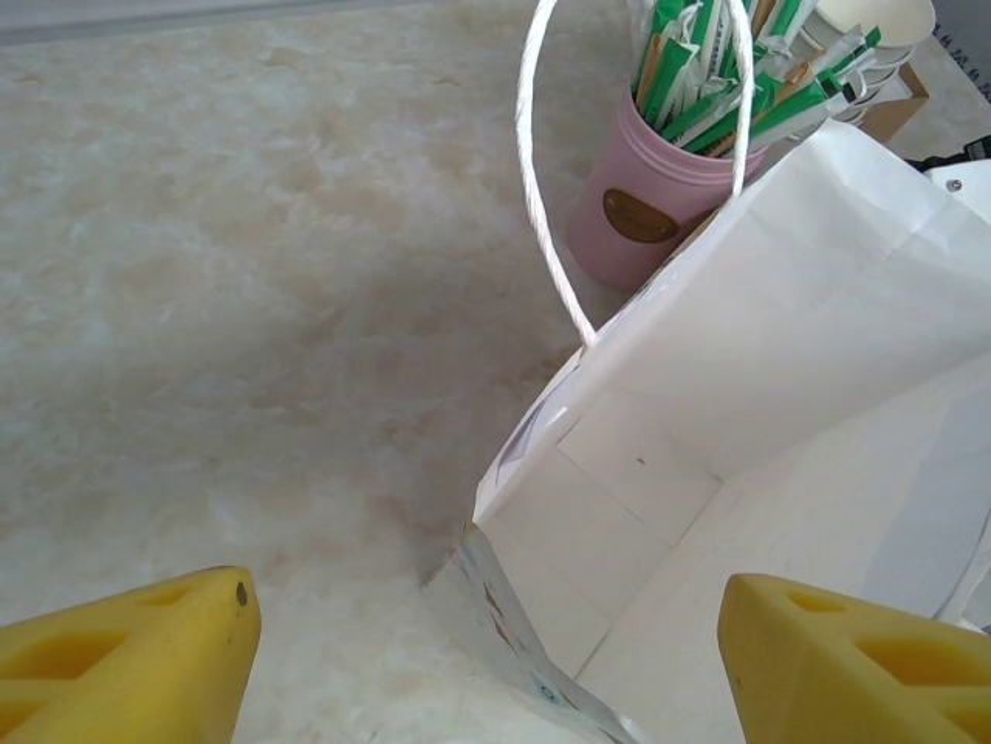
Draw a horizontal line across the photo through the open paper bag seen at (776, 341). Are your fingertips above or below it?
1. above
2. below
2.
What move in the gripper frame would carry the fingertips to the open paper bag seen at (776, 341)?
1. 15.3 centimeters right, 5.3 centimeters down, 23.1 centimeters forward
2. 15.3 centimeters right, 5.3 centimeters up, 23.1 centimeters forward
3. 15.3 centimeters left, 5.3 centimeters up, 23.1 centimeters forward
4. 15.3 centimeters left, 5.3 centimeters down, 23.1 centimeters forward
1.
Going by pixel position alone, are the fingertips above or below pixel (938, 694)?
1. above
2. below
1.
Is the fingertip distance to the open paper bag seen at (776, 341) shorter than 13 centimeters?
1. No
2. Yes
1.
